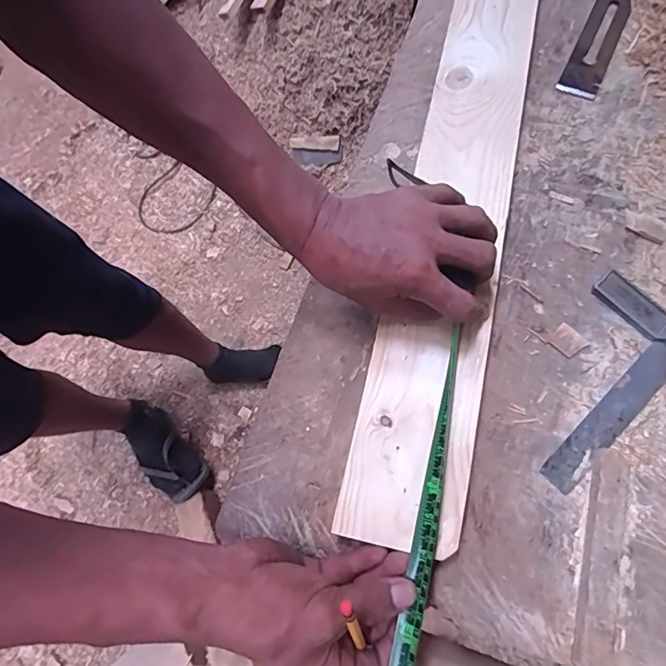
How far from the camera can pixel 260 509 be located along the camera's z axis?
382mm

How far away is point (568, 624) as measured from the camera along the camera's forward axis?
0.318m

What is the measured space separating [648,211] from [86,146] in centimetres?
159.1

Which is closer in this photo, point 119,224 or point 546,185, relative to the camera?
point 546,185

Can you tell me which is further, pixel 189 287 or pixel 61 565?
pixel 189 287

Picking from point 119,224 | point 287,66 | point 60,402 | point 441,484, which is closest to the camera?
point 441,484

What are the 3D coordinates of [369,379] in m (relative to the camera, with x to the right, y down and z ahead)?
(0.032, 0.039, 0.386)

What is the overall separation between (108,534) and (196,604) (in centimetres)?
7.4

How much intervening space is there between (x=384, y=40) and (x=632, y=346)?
1.076 m

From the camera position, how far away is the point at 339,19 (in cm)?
118.2

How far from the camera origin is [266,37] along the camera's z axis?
128.7 cm

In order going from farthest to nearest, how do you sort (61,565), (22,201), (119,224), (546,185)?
1. (119,224)
2. (22,201)
3. (546,185)
4. (61,565)

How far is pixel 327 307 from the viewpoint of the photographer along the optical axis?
44.4cm

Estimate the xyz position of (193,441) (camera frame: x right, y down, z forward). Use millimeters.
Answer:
(-335, 265, 1135)

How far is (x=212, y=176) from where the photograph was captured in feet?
1.142

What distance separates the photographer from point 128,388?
1199 millimetres

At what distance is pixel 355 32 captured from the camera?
1.169 meters

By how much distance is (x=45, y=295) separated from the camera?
0.674 metres

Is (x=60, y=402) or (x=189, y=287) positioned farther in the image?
(x=189, y=287)

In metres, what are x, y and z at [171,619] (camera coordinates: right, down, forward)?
(-0.094, 0.169, 0.274)

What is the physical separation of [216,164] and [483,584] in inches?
14.36

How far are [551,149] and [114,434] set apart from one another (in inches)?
44.33

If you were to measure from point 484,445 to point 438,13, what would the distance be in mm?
534
